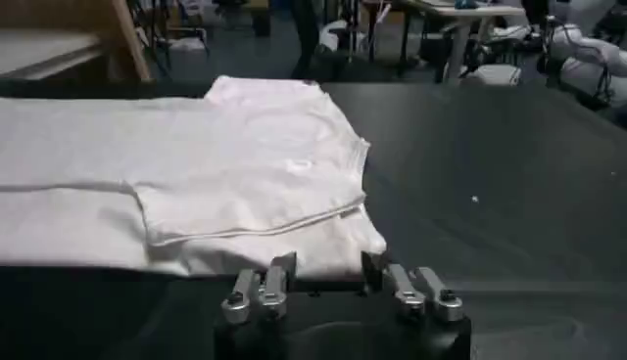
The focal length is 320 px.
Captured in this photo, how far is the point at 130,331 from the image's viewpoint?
0.658ft

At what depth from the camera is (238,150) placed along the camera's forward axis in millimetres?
377

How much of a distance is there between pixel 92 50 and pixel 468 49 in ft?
5.604

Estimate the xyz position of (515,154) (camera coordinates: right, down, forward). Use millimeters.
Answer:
(239, -37, 378)

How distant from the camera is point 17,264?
0.244m

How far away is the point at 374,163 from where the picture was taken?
36.4 cm

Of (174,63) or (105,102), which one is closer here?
(105,102)

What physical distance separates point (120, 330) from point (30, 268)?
0.356 feet

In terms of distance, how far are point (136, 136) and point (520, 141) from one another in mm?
494

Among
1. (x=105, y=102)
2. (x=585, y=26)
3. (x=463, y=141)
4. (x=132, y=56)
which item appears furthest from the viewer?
(x=585, y=26)

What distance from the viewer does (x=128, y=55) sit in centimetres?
108.3

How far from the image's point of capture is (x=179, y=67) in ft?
11.850

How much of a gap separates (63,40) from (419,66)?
3270 millimetres

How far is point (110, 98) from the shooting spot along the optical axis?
0.546 meters

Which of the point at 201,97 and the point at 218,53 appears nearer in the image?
the point at 201,97

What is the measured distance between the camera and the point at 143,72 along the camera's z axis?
3.602 feet

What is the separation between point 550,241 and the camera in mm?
259

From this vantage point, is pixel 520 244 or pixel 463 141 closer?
pixel 520 244

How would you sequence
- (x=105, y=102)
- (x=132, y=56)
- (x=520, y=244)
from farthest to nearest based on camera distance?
(x=132, y=56)
(x=105, y=102)
(x=520, y=244)

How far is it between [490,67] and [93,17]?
8.473ft

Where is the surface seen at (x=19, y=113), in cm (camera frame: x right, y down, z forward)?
(-45.2, -10.8, 48.1)

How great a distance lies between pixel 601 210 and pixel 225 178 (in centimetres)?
35.5

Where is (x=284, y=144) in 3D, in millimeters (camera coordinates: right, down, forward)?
(-38, -49, 389)
